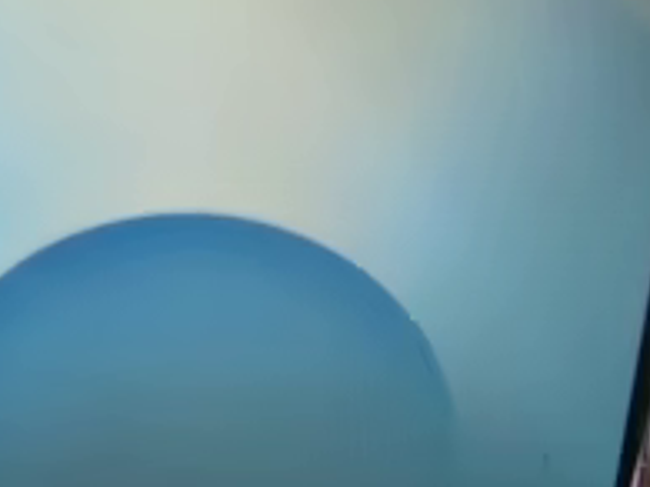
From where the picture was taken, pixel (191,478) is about 84 mm away.
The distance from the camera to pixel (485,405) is 87 mm.
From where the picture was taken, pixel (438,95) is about 79 mm away.
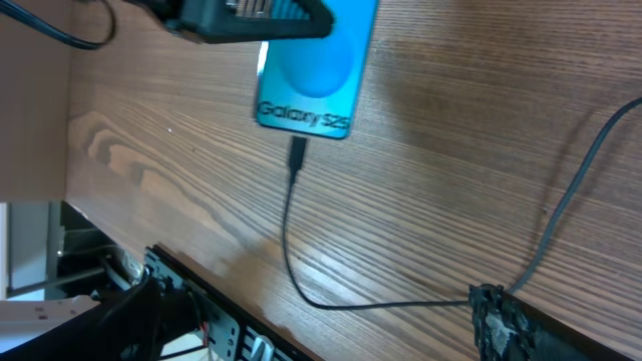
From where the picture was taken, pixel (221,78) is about 444 mm away.
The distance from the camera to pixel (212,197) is 468 mm.
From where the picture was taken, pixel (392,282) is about 321 mm away.
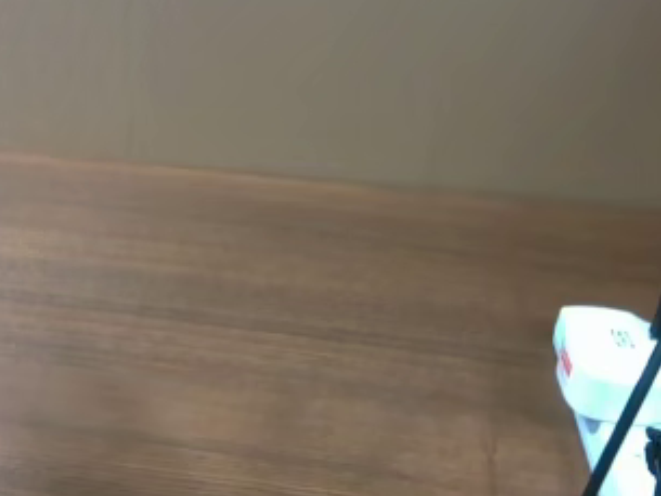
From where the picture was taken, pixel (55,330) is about 424 mm away.
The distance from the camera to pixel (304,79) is 607 mm.
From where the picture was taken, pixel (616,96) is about 594 mm away.
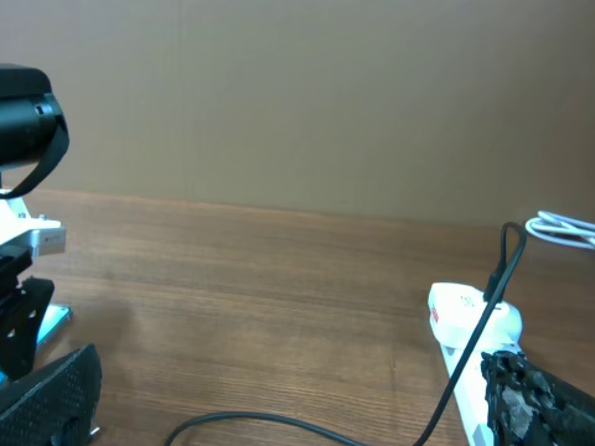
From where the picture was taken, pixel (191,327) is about 384 mm away.
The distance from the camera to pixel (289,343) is 372 mm.
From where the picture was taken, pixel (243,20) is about 538 mm away.
